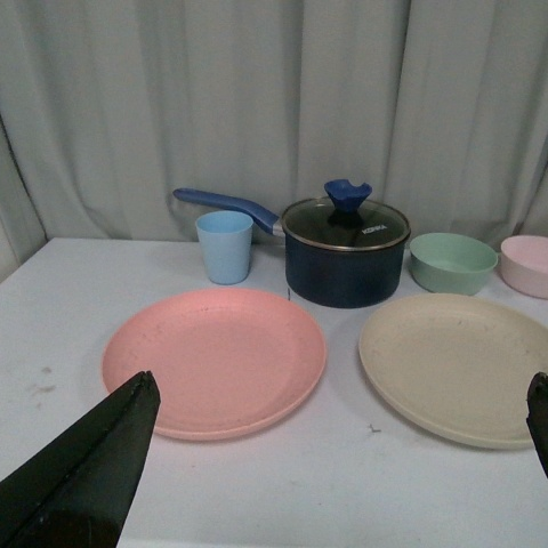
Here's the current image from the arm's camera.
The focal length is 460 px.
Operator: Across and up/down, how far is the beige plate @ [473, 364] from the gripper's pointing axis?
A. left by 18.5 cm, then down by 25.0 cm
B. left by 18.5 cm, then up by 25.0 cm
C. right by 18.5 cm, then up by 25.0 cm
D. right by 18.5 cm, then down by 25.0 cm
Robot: D.
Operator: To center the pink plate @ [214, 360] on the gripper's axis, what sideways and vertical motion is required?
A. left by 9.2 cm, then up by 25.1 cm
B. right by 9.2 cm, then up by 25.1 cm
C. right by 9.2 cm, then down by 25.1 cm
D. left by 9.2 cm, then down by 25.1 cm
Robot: D.
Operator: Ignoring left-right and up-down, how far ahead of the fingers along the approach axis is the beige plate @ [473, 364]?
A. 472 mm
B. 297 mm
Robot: B.
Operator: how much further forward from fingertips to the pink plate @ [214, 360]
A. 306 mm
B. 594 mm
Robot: A.
